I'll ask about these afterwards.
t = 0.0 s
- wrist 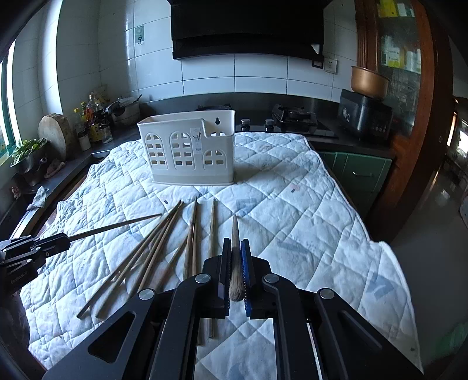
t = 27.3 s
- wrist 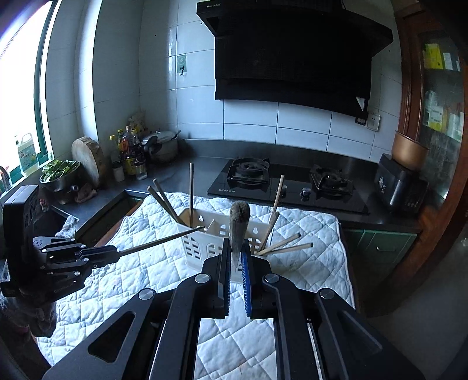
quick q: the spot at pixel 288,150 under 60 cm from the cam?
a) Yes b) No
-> b) No
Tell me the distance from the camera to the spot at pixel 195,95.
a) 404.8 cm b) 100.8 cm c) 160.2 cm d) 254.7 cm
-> b) 100.8 cm
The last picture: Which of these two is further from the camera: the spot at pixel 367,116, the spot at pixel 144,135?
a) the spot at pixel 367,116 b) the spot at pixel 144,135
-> b) the spot at pixel 144,135
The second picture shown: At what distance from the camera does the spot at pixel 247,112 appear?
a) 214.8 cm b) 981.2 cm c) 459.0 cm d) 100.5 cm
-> d) 100.5 cm
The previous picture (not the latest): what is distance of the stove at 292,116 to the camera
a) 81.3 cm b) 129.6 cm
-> a) 81.3 cm
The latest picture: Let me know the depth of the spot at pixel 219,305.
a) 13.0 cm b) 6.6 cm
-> b) 6.6 cm
